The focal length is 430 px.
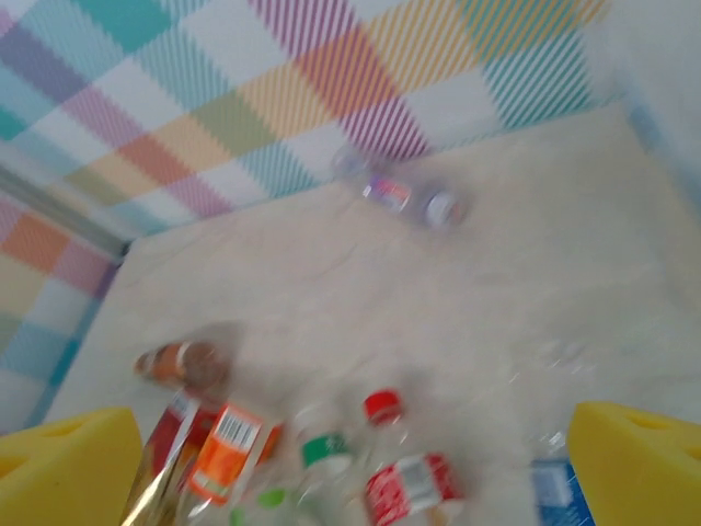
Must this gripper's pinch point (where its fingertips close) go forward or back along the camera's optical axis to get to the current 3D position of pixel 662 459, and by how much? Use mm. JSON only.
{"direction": "back", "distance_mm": 26}

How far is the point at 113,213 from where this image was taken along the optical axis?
2.629ft

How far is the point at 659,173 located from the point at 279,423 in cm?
39.5

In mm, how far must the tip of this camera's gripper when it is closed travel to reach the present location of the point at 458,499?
229

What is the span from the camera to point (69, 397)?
2.193 ft

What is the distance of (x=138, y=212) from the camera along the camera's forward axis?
78.0 centimetres

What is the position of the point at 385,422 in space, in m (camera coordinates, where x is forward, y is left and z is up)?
(0.335, -0.031, -0.123)

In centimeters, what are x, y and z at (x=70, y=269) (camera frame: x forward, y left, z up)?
(82.1, 52.9, -0.9)

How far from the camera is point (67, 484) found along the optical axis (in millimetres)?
71

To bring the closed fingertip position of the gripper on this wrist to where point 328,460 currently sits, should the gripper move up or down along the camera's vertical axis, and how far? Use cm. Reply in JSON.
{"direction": "down", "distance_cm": 11.5}

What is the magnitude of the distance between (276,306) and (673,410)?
0.39 metres

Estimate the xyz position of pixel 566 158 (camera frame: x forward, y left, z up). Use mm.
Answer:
(408, -211, 101)

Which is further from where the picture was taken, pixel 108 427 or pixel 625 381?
pixel 625 381

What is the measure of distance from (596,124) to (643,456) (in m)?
0.43

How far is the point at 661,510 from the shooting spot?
0.07 meters

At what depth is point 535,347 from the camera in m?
0.34

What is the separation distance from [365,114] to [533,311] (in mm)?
292

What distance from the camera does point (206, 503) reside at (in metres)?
0.36

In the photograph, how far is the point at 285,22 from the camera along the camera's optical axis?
1.387ft

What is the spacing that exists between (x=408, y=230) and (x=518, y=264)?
0.13m

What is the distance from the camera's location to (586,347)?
1.034 feet

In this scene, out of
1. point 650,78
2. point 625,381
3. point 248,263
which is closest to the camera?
point 625,381

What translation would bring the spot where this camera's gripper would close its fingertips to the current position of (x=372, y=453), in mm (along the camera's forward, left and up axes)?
(268, -22, -124)

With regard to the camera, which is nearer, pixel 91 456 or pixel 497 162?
pixel 91 456

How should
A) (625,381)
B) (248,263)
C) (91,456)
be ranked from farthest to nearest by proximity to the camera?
1. (248,263)
2. (625,381)
3. (91,456)

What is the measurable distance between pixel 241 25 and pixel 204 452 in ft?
1.36
